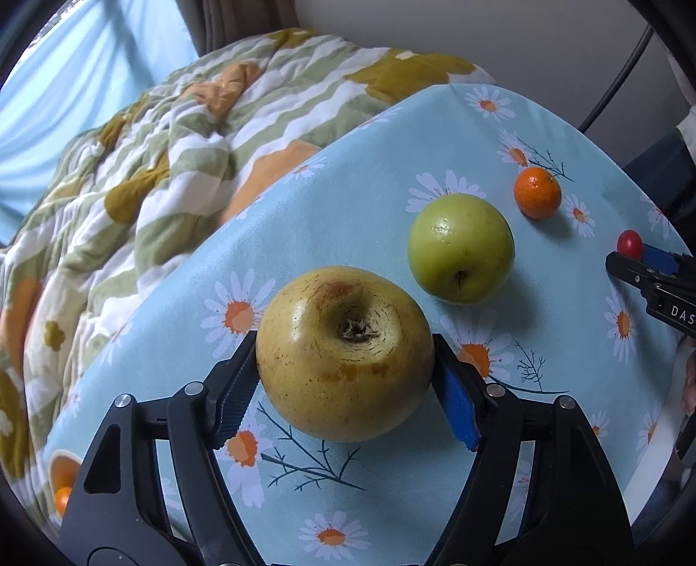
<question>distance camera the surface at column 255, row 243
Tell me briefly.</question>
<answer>The surface at column 255, row 243 sits about 157 millimetres away.</answer>
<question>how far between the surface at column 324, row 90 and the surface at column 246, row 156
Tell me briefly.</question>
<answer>~215 millimetres</answer>
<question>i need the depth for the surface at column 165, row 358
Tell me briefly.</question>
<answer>Maybe 130 millimetres.</answer>
